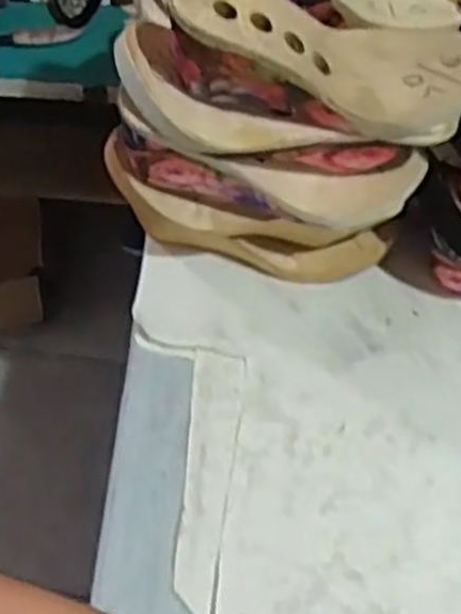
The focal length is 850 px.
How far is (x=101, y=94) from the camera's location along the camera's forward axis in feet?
3.65

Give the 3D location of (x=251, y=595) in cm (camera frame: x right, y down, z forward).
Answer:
(1.2, 19.2, 61.7)

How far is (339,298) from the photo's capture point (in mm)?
760

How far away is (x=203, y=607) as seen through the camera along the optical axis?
1.999 feet

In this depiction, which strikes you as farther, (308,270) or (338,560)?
(308,270)

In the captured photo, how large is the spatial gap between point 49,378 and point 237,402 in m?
0.86

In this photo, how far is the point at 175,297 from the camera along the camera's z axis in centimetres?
73.6

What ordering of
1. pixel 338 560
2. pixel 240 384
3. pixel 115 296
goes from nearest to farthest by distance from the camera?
pixel 338 560 → pixel 240 384 → pixel 115 296

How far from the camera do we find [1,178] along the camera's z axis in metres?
1.48

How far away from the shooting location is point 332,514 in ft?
2.16

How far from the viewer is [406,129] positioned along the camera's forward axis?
57.7 centimetres

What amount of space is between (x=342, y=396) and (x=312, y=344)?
49 millimetres

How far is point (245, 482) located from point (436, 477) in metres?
0.14

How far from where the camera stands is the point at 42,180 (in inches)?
58.55

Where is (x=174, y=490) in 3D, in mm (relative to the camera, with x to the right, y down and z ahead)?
(-42, 132, 647)

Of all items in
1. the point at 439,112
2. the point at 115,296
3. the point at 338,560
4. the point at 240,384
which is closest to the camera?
the point at 439,112

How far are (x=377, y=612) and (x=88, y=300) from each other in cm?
99.3

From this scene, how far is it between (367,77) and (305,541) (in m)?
0.33

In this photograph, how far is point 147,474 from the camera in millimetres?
647

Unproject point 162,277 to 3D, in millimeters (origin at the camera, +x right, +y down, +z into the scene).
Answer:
(-60, -27, 748)

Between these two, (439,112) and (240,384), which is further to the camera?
(240,384)

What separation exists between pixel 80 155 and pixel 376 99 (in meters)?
0.97

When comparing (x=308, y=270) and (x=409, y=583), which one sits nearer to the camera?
(x=409, y=583)
